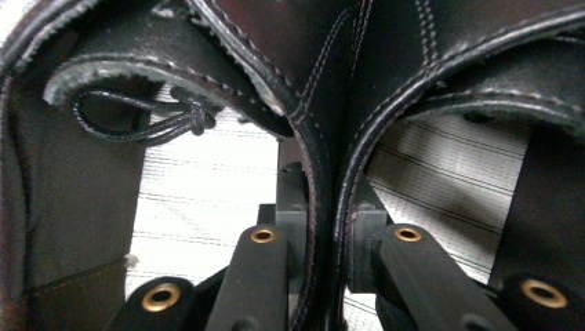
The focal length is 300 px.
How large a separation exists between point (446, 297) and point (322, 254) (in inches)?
1.23

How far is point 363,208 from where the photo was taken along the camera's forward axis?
75 millimetres

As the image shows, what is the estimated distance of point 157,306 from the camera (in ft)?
0.177

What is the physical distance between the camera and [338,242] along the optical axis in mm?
75

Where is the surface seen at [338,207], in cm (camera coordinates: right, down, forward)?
(1.1, 1.0, 7.4)

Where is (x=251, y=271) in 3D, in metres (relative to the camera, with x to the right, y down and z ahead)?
(-0.008, 0.021, 0.060)

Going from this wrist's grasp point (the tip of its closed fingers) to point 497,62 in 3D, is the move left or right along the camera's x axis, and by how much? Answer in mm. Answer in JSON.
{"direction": "right", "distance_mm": 31}

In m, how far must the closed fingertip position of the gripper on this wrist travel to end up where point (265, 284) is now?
0.059

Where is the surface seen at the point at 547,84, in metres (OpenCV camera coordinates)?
(0.046, -0.015, 0.054)

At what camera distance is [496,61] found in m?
0.057

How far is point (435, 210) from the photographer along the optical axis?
0.199m

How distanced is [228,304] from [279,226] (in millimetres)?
27

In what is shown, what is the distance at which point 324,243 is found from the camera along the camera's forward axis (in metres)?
0.076

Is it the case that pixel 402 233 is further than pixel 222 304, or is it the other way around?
pixel 402 233

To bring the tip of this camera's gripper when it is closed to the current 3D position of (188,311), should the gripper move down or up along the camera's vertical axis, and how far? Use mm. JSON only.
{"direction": "down", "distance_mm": 20}

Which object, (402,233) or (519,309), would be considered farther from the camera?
(402,233)

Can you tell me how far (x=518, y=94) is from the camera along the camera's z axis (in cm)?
5.4

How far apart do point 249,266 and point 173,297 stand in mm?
15

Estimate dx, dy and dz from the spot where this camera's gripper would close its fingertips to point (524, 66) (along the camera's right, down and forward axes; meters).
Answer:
(0.035, -0.025, -0.057)

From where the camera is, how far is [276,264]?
62mm

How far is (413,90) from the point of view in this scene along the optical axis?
0.060m
